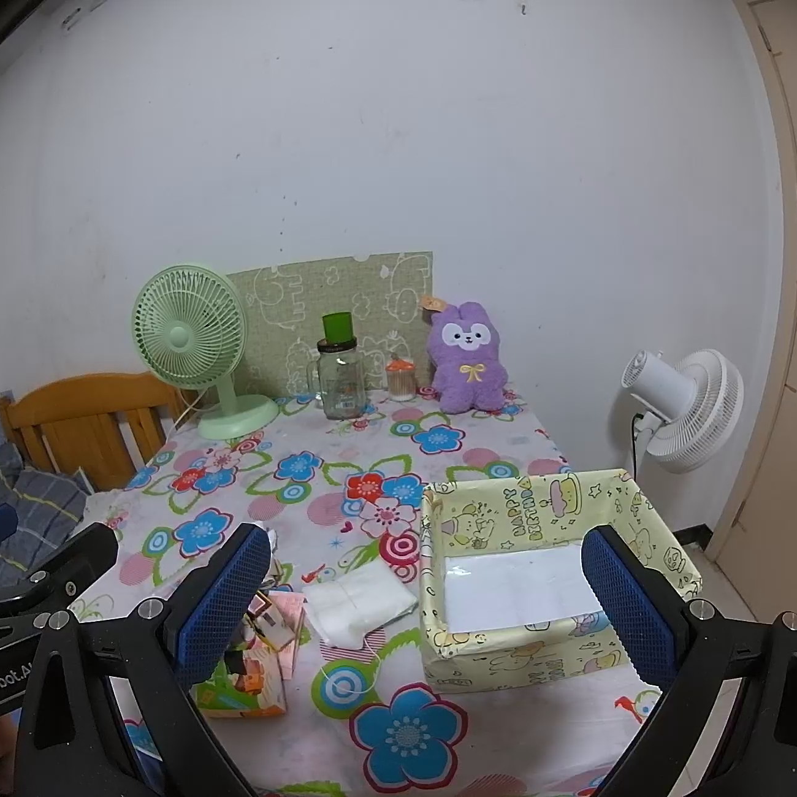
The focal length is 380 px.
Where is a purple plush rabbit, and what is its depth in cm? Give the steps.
Position in the image: (463, 341)
Edges: (434, 363), (498, 354)
Size in pixels = sqrt((498 - 434)**2 + (363 - 354)**2) = 65 px
True size ~ 11.8 cm
Distance = focal length * true size / size in pixels = 380 * 11.8 / 65 = 69.0 cm
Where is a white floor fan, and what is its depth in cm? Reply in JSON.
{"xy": [691, 400], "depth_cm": 64.0}
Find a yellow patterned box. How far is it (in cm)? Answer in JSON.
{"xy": [528, 513], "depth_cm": 32.9}
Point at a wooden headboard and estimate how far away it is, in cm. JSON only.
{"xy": [106, 394], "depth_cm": 70.6}
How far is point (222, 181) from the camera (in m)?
0.577
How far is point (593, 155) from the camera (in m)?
0.603
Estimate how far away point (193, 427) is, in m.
0.671
